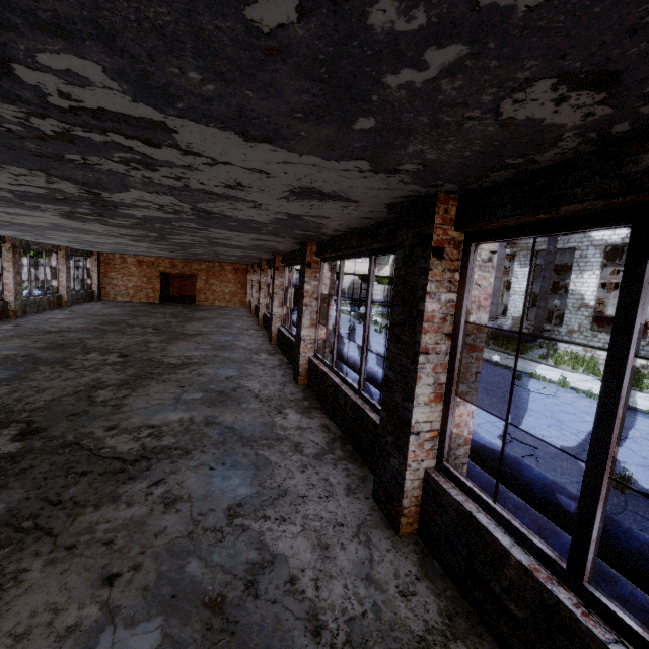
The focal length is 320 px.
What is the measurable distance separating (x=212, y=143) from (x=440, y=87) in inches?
55.1

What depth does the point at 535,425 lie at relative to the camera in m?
9.19

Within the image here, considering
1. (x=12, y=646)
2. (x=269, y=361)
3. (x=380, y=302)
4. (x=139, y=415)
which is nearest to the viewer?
(x=12, y=646)

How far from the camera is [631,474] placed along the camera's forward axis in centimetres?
634

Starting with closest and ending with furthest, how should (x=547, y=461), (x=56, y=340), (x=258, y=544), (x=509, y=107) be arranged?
(x=509, y=107), (x=258, y=544), (x=547, y=461), (x=56, y=340)

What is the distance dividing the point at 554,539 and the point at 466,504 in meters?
1.37

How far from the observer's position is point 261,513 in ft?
10.9

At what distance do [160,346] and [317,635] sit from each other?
956 cm

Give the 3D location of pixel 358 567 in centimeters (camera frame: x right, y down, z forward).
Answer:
(29, 208, 277)

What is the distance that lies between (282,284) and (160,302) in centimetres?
1576

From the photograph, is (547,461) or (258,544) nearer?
(258,544)

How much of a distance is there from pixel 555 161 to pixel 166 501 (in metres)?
4.39

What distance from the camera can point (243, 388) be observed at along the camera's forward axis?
6918 mm

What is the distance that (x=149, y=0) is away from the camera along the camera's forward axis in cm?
99

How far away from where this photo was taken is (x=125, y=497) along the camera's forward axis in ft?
11.2

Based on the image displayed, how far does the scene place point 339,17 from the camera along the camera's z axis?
3.29 feet

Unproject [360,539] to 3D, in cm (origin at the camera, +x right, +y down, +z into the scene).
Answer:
(34, 204, 307)

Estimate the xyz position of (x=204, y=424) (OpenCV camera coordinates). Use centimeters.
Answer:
(-192, 159, 517)

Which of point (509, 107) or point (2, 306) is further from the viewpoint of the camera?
point (2, 306)

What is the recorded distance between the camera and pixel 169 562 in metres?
2.69

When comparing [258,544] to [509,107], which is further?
[258,544]

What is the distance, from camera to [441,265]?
2824 millimetres

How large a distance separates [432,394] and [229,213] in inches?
134
